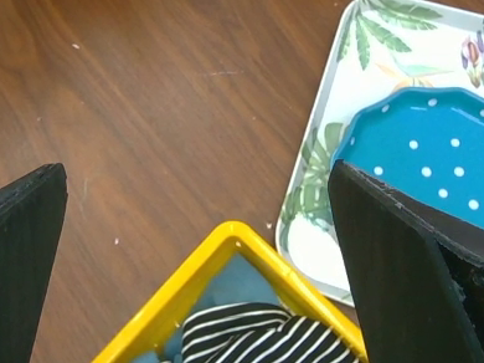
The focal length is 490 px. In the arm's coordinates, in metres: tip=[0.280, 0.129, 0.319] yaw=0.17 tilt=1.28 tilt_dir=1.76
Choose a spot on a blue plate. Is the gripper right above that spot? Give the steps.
Blue plate: pixel (452, 149)
Where the gripper would land: (225, 267)
Error right in the picture: about 0.207 m
Error up in the picture: about 0.099 m
Picture right, in the arm's axes = (cos(yaw), sin(yaw)) = (cos(0.17), sin(0.17)) = (0.986, 0.169)
Picture up, in the arm's axes = (-sin(yaw), cos(yaw)) = (-0.169, 0.986)
Move = error right * picture right + error up * picture up = 0.207 * (0.986, 0.169) + 0.099 * (-0.169, 0.986) = (0.187, 0.133) m
Goal = tip + move = (0.280, 0.129) + (0.187, 0.133) = (0.467, 0.262) m
Length of the move = sqrt(0.187^2 + 0.133^2) = 0.229 m
Lined up (within 0.02 m)? 0.229 >= 0.02, so no
